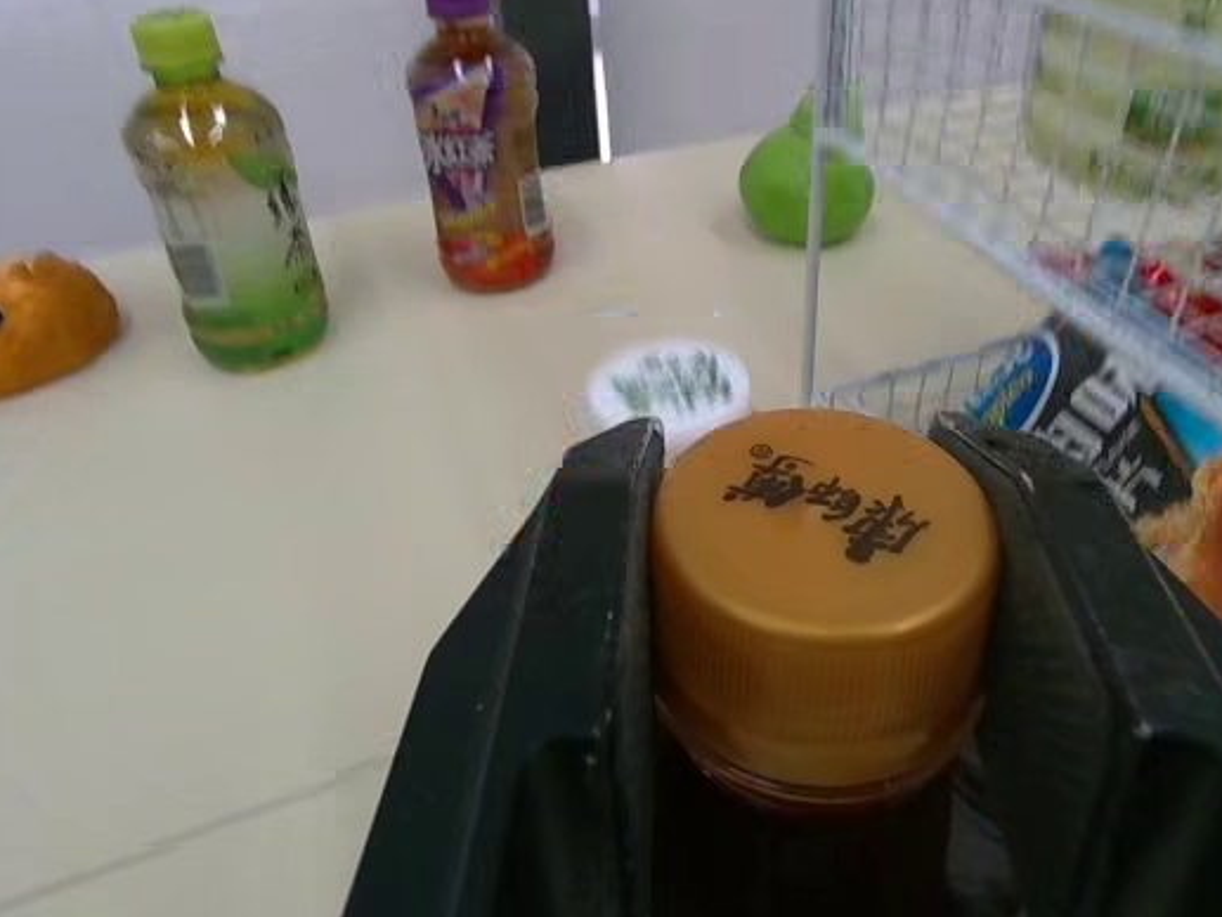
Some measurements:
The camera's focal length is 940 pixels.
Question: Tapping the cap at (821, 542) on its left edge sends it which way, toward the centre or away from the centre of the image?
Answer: Away from the centre

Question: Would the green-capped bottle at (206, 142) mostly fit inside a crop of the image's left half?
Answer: Yes

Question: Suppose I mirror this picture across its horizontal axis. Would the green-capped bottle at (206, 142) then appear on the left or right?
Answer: Left

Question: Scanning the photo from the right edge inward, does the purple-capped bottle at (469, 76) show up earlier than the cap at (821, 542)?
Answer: No

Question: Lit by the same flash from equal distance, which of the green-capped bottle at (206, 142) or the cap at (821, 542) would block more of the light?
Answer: The green-capped bottle

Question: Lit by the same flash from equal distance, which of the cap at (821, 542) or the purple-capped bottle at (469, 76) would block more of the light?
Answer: The purple-capped bottle

